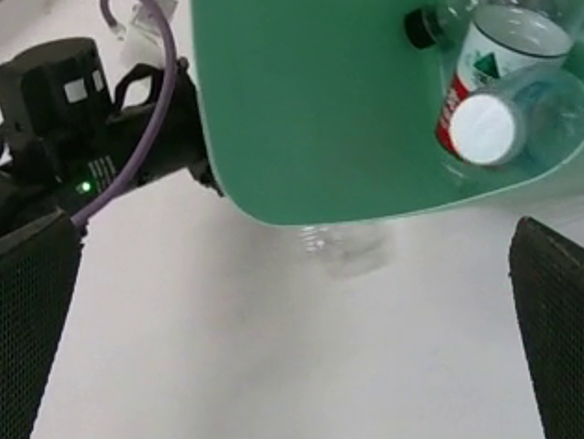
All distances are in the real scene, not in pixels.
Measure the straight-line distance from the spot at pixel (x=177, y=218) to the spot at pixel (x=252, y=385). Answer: Around 7.3 inches
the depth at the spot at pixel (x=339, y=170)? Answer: Around 17.1 inches
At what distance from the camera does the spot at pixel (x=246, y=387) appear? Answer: Around 27.8 inches
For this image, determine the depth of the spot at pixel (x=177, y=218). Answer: Around 29.9 inches
